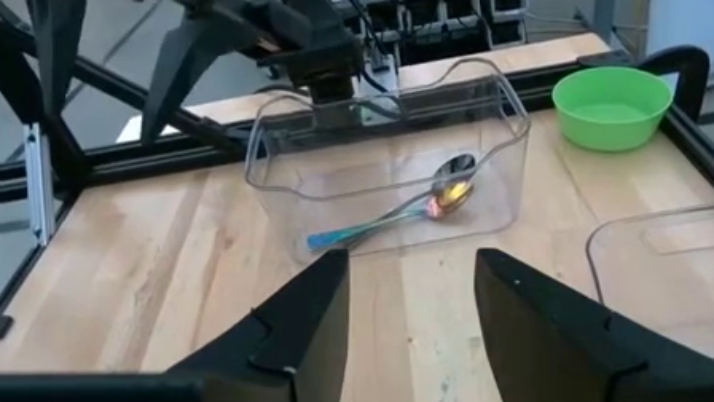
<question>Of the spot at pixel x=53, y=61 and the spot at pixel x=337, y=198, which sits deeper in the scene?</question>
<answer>I think the spot at pixel x=337, y=198.</answer>
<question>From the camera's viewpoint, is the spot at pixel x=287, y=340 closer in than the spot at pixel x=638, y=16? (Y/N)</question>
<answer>Y</answer>
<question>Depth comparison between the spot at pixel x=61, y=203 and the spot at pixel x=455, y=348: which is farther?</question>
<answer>The spot at pixel x=61, y=203 lies farther out.</answer>
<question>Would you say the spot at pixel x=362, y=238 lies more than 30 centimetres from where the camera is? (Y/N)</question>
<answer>Y</answer>
